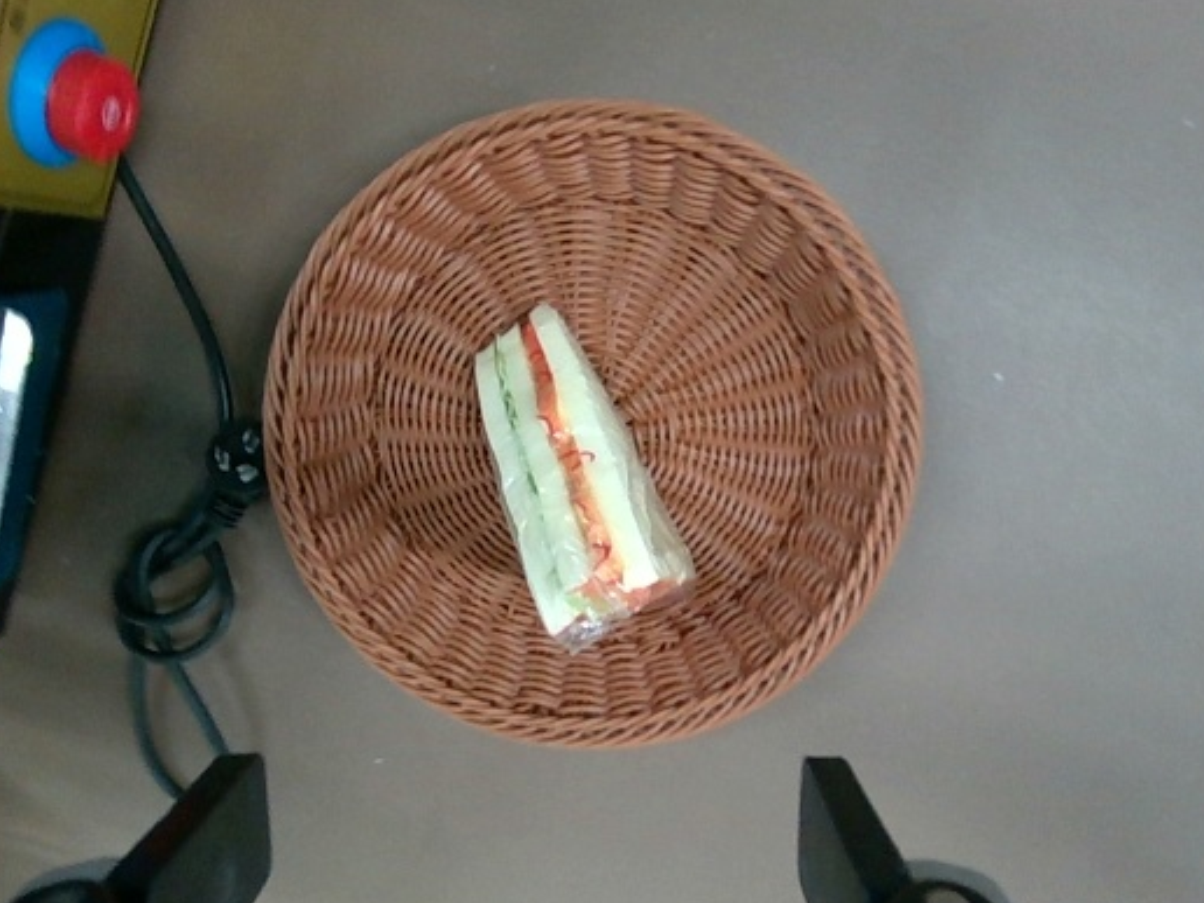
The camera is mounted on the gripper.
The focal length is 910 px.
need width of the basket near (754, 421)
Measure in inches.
I'd estimate 11.4 in.
